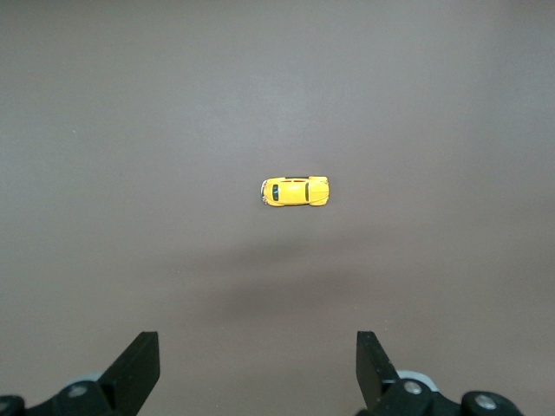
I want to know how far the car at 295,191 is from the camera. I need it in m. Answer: 0.526 m
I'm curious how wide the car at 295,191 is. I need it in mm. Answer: 44 mm
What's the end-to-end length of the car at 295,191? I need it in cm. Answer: 10.7 cm
